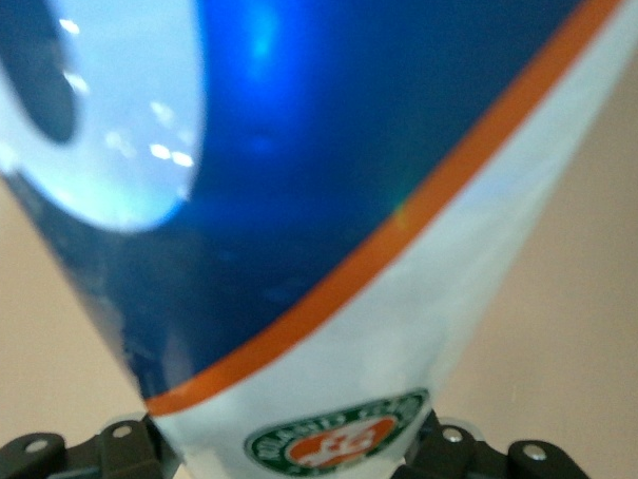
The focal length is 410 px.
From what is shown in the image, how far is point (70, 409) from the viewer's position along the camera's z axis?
1.023 feet

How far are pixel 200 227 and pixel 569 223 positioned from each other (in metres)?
0.198

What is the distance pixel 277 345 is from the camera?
11.9cm

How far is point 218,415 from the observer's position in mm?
115

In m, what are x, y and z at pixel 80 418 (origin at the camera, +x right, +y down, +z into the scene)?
(-0.182, 0.137, 0.310)

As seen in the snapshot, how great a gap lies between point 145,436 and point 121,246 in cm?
5.9

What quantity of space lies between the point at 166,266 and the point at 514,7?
0.440 feet

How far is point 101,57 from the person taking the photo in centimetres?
13.0

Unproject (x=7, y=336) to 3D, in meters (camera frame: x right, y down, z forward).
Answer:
(-0.246, 0.076, 0.322)

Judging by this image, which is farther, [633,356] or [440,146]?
[633,356]

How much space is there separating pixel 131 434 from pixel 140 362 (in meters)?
0.048

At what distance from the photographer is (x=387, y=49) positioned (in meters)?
0.118

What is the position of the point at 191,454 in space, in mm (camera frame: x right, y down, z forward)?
(-41, 68, 128)

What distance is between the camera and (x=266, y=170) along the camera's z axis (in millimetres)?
123

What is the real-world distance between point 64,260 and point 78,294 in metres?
0.133

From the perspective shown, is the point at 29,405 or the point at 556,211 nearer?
the point at 556,211

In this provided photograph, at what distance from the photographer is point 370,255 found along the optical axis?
12.6 centimetres

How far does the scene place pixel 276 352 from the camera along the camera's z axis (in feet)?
0.385

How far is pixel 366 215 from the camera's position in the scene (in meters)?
0.126

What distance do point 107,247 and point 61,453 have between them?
2.46 inches

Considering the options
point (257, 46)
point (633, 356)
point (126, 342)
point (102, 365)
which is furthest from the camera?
point (102, 365)

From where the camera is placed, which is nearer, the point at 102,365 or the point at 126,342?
the point at 126,342

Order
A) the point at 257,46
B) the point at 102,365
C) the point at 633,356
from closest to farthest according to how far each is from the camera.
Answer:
1. the point at 257,46
2. the point at 633,356
3. the point at 102,365
